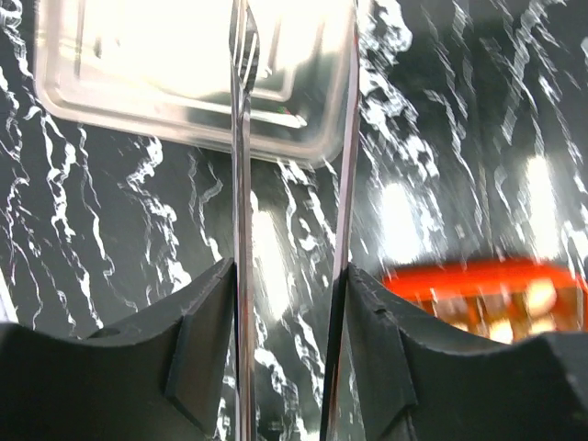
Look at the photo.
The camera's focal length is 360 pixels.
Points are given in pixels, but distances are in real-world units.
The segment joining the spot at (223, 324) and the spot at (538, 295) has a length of 0.36 m.
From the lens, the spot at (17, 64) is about 0.41 m away.
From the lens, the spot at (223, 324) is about 0.12 m away.
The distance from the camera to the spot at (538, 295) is 0.36 m.
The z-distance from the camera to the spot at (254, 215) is 0.40 m.
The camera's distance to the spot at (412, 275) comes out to 0.38 m.
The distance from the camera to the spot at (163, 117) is 0.40 m.
